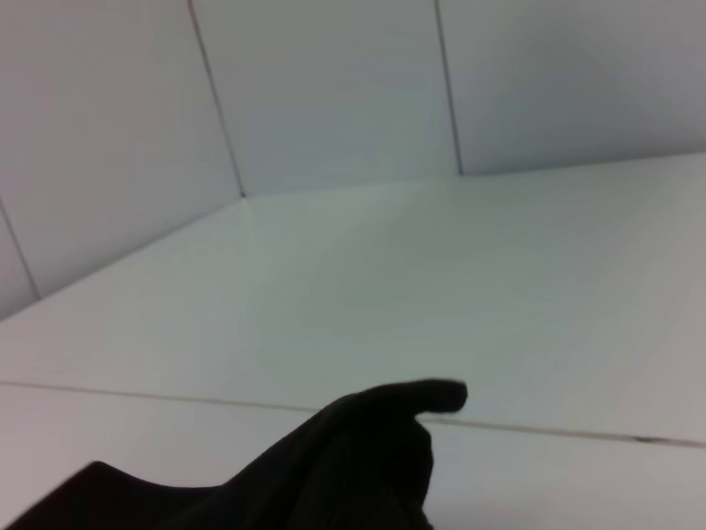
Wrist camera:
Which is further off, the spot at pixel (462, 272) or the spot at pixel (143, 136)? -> The spot at pixel (143, 136).
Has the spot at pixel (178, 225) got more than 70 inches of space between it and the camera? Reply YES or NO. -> NO.
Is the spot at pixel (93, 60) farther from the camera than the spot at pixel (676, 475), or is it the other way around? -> The spot at pixel (93, 60).
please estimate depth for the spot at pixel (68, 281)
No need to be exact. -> 35 inches.
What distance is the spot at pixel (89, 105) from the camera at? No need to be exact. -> 35 inches.
